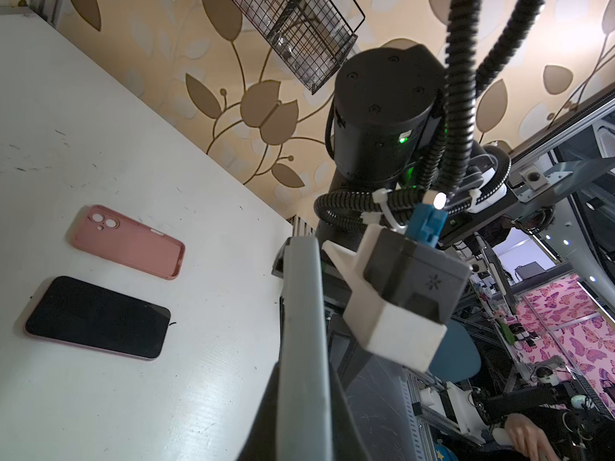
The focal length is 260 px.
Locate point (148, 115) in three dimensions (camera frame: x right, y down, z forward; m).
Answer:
(-0.370, -0.250, 0.592)

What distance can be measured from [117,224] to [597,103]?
1.05 meters

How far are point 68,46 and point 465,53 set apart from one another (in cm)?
76.1

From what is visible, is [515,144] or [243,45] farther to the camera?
[515,144]

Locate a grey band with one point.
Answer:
[300, 320]

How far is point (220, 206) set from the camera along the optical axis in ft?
2.00

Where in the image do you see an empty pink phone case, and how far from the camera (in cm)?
(130, 243), 40.8 cm

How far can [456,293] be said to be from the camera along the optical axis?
0.10m

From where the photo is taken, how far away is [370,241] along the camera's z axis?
0.413 feet

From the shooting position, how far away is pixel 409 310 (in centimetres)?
10.0

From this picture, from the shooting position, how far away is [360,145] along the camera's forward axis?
0.18m

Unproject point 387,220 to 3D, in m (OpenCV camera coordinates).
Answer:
(0.043, -0.005, 0.141)

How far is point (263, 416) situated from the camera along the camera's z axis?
0.07 meters

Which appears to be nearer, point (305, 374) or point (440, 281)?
point (305, 374)

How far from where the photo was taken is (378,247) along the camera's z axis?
0.396 ft

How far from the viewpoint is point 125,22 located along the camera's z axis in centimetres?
57.1

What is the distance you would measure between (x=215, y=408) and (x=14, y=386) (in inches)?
8.84

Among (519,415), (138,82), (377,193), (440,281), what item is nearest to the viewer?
(440,281)

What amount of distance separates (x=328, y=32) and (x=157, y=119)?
42.8cm
